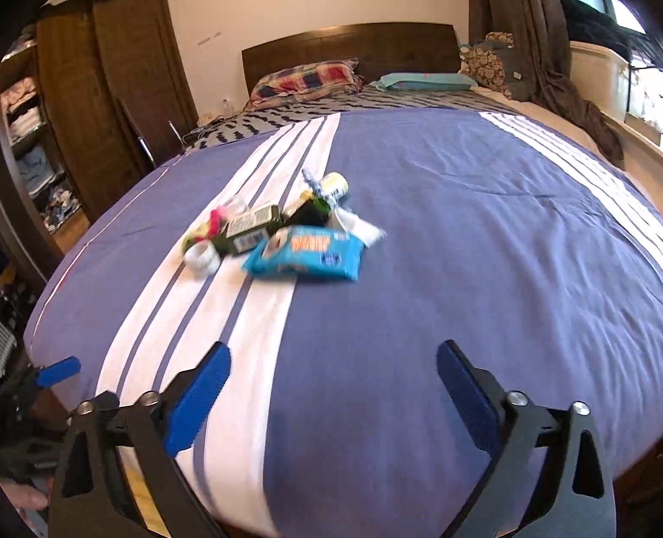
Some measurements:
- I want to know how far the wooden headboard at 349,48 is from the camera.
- I'd estimate 1.265 metres.
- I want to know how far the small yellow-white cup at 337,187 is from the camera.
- I'd estimate 0.288 metres.
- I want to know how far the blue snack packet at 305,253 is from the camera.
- I'd estimate 0.202 metres.
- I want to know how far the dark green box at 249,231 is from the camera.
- I'd estimate 0.253 metres.
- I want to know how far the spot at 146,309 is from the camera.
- I'd estimate 0.229 metres.
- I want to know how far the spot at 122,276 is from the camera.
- I'd estimate 0.293 metres.
